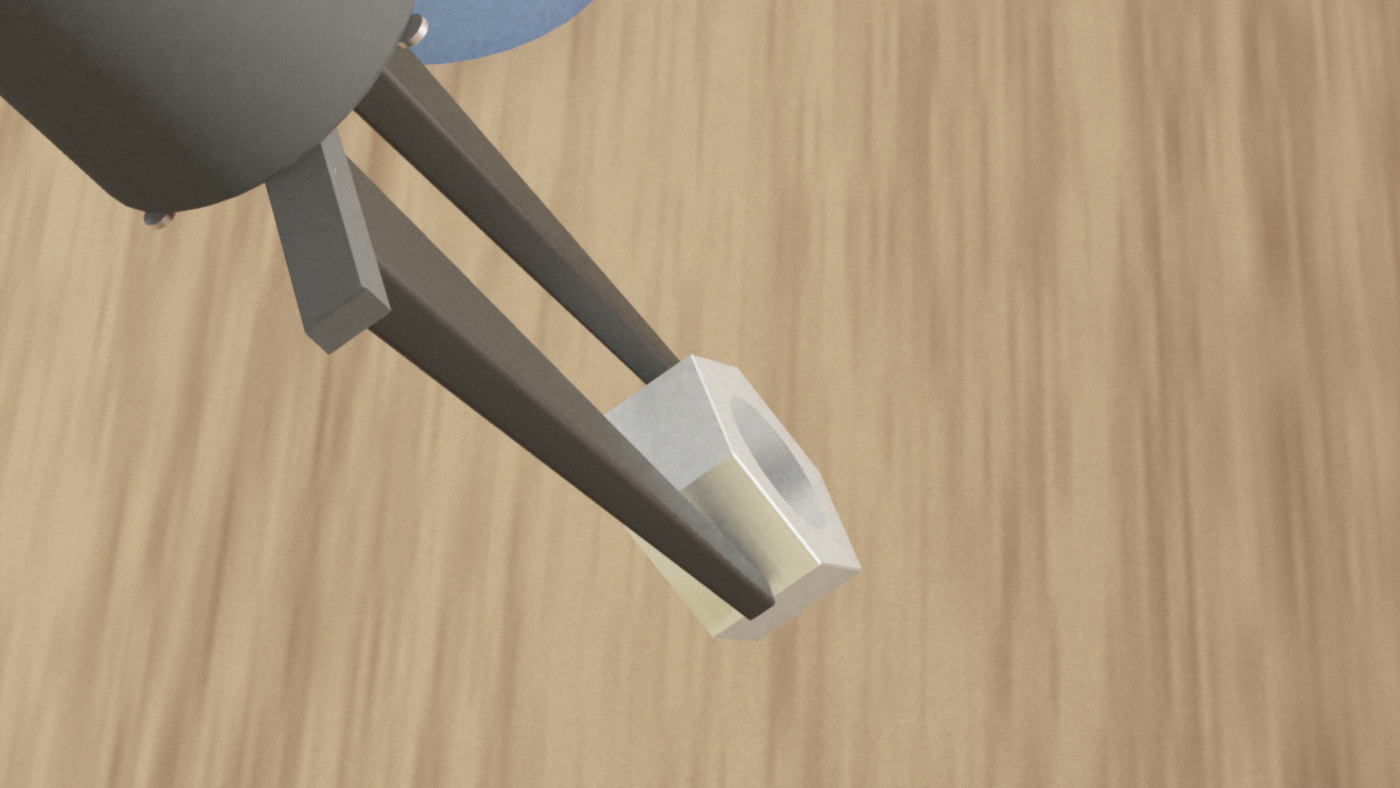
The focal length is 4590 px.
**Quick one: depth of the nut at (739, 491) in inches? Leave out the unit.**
27

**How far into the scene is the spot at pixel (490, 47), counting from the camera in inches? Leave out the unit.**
43

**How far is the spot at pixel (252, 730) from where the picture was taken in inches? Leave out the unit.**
37

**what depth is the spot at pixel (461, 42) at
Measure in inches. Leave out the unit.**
43

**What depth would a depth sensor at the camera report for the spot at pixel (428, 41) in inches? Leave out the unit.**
43

